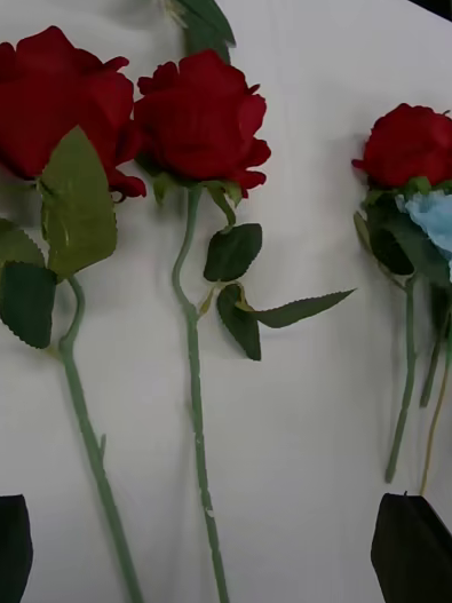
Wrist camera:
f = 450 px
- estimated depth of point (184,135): 234 mm.
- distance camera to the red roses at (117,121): 195 mm.
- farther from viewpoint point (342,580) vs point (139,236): Point (342,580).
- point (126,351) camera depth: 255 mm.
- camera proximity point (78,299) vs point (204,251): Point (78,299).
